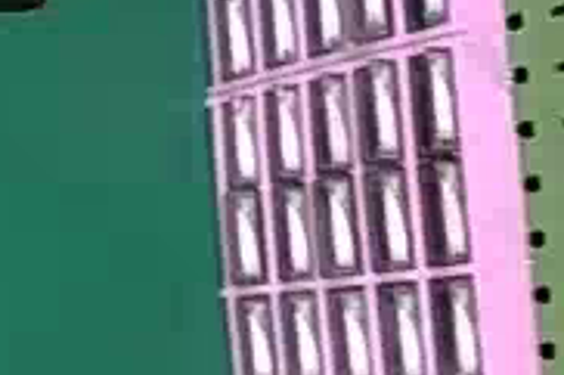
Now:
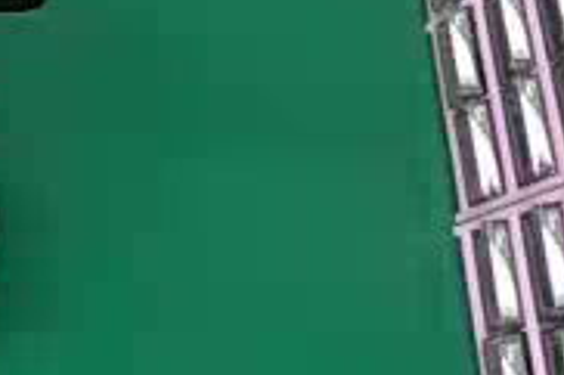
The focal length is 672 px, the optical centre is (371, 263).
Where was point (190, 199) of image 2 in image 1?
out of view
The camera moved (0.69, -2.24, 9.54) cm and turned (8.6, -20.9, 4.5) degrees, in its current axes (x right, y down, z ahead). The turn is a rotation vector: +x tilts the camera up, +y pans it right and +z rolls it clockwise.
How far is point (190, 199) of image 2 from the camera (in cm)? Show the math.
Same point in image 1: out of view, so can't triangulate
Estimated depth ≈ 35.2 cm
